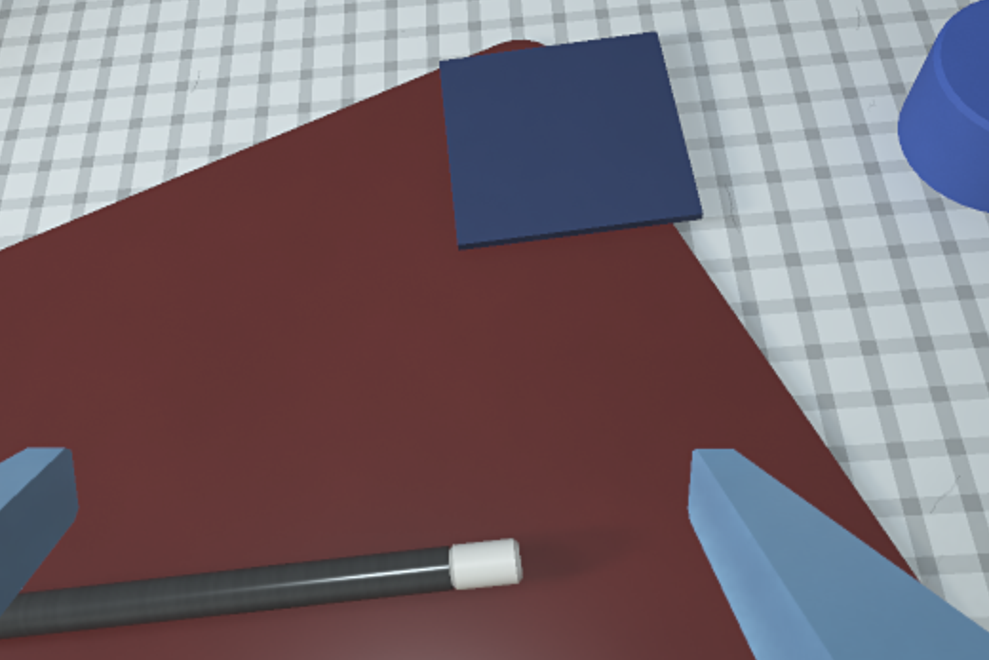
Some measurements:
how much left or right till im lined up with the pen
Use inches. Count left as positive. +1.1
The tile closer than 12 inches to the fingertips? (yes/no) Yes.
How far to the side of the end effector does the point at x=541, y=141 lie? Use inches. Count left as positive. -1.3
